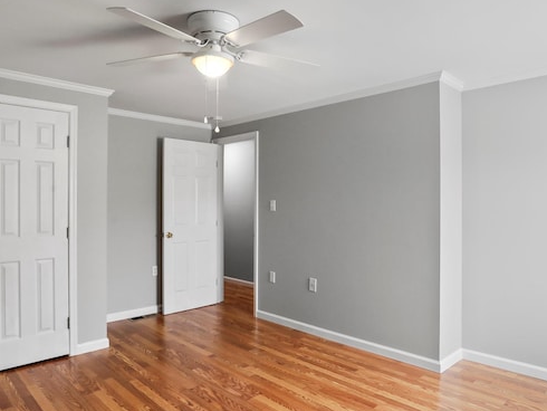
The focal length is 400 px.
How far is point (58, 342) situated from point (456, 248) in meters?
3.47

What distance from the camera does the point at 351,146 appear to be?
381 centimetres

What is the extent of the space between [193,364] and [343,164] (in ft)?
7.33

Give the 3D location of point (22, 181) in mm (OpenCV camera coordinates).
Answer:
(-2023, -194, 3192)

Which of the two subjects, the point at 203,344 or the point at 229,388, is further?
the point at 203,344

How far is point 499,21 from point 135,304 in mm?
4257

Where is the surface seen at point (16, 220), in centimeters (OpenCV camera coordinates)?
(-206, 12, 316)

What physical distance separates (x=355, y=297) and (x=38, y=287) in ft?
9.05

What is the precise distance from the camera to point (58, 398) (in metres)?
2.70

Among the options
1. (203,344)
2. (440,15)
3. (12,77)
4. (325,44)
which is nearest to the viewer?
(440,15)

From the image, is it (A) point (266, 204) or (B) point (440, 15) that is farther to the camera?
(A) point (266, 204)

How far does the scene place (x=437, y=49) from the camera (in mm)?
2676

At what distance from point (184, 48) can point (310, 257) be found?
2403 millimetres

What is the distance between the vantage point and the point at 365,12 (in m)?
2.12

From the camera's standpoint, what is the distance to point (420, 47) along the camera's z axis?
8.65ft

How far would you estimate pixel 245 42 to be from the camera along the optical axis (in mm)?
2018

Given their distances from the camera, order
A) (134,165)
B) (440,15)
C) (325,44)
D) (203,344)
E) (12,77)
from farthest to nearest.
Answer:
(134,165) > (203,344) > (12,77) > (325,44) > (440,15)

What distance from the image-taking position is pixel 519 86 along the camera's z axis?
3.17 metres

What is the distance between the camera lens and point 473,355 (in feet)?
11.3

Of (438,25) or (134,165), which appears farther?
(134,165)

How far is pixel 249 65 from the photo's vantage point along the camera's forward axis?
2972mm

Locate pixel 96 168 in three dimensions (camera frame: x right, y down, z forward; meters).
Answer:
(-1.61, -0.34, 3.60)

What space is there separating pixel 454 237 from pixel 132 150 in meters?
3.46
